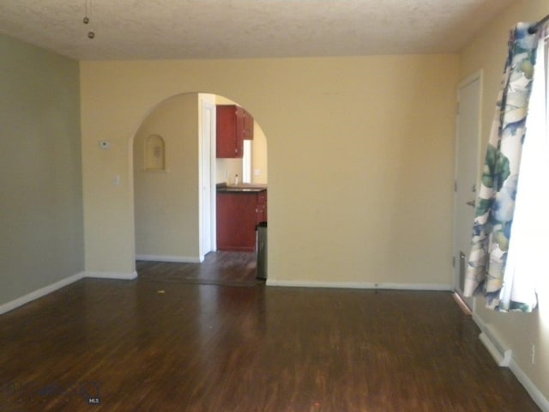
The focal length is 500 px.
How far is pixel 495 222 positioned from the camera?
9.60 feet

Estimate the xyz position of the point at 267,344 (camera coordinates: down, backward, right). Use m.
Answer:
(1.04, -3.74, -0.05)

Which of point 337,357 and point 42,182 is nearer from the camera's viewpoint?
point 337,357

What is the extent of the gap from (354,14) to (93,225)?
3719 mm

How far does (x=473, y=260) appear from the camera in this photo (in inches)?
123

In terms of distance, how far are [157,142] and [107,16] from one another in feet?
9.80

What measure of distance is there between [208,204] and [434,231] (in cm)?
324

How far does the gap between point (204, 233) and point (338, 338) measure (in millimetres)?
3463

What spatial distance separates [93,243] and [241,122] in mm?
3128

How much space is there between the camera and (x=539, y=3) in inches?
115

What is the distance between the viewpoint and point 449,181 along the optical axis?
5.14 metres

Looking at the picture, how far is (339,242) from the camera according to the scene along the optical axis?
532cm

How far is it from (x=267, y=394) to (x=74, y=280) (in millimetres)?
3394

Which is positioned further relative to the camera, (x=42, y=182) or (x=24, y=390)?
(x=42, y=182)

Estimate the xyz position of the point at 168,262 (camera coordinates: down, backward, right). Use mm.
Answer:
(752, -6652, -1418)

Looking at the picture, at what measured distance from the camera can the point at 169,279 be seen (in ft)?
18.8

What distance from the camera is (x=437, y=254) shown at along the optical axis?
17.1 feet

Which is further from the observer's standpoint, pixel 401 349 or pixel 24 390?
pixel 401 349

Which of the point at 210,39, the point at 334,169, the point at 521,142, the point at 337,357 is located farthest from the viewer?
the point at 334,169

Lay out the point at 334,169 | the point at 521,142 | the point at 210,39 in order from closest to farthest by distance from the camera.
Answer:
1. the point at 521,142
2. the point at 210,39
3. the point at 334,169

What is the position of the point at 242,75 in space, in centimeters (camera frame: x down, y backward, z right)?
(-139, -528, -34)

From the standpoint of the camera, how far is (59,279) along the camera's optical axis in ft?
17.3

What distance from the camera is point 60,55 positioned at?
515 centimetres
